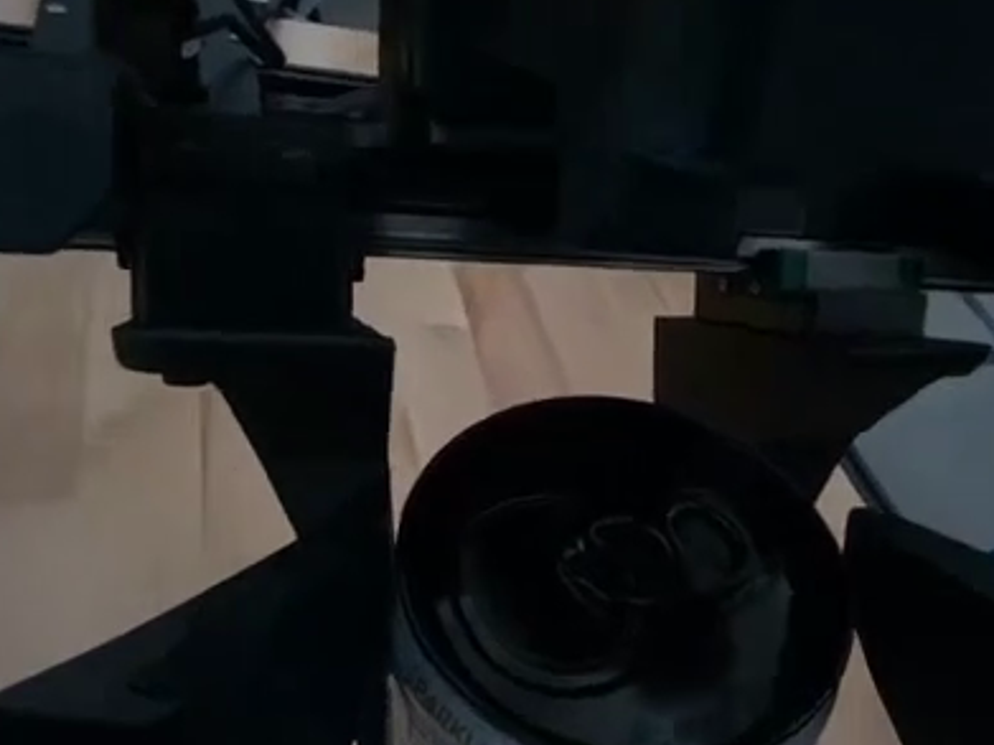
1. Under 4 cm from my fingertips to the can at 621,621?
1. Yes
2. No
1.
